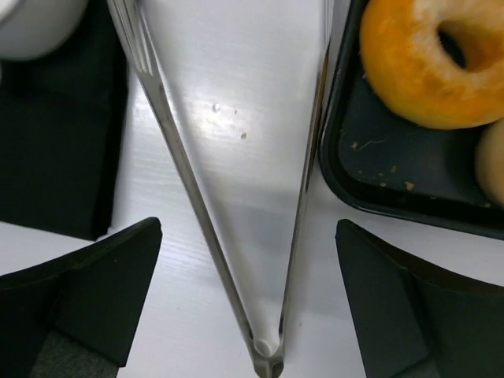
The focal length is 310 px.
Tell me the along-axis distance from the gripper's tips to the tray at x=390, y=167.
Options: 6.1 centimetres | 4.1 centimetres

6.1 centimetres

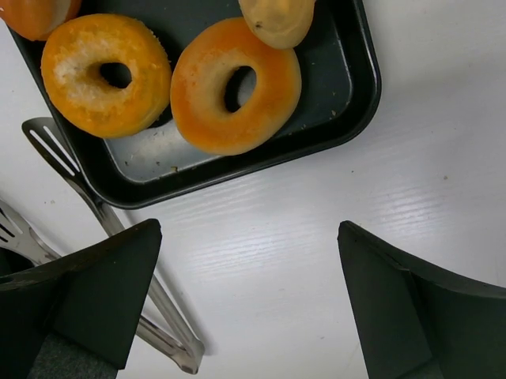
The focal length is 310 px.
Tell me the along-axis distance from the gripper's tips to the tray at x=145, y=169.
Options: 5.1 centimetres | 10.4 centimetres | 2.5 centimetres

10.4 centimetres

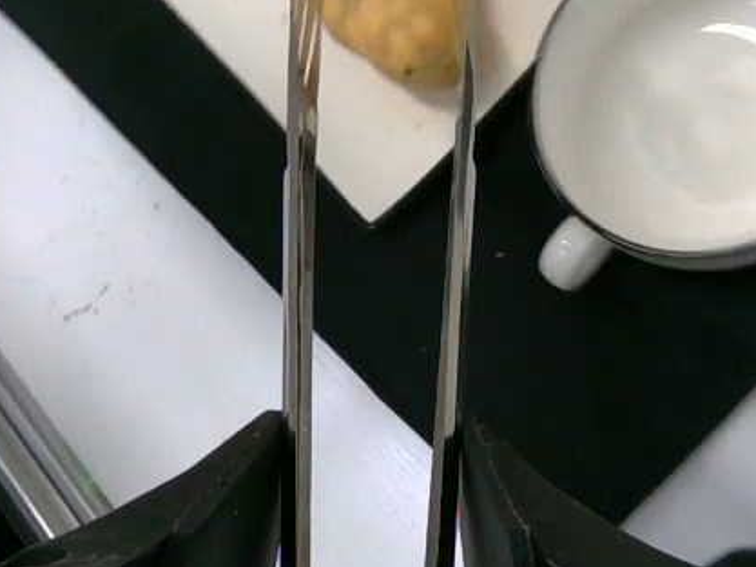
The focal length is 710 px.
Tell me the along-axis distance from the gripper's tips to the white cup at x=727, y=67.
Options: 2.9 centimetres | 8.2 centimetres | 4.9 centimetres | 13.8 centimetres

13.8 centimetres

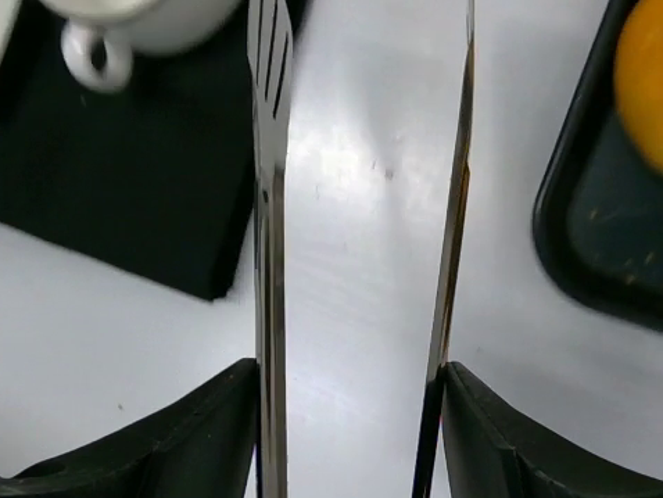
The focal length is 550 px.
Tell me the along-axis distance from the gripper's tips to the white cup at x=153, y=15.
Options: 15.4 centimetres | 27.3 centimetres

15.4 centimetres

